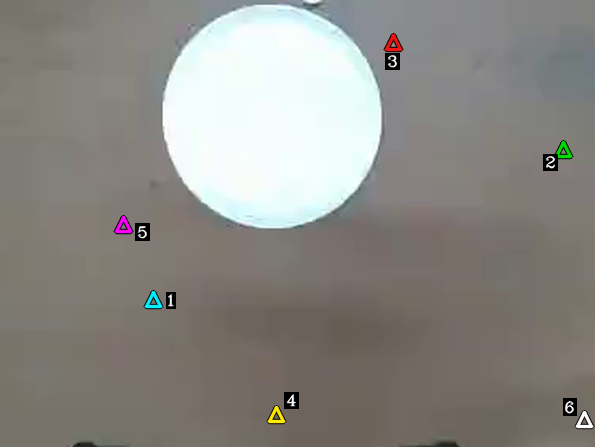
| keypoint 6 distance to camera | 59 cm |
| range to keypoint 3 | 53 cm |
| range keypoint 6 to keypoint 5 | 48 cm |
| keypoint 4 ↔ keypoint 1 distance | 16 cm |
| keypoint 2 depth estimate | 54 cm |
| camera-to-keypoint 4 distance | 60 cm |
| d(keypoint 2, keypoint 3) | 18 cm |
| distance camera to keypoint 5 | 56 cm |
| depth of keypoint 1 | 58 cm |
